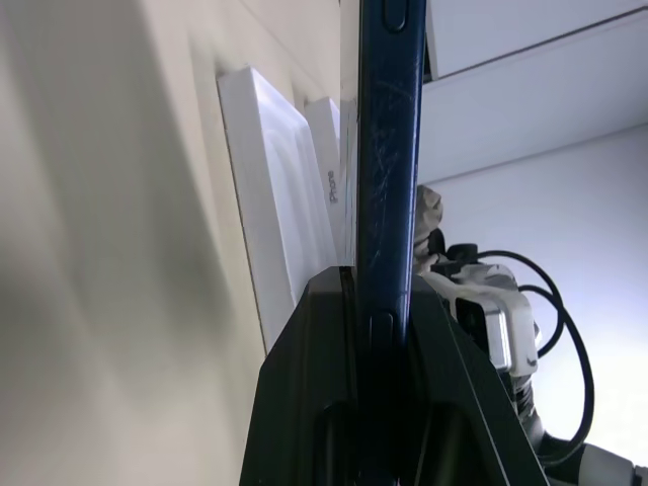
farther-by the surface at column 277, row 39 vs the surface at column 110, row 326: 23.1 centimeters
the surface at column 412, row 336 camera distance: 7.0 centimeters
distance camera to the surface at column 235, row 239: 20.4 centimeters
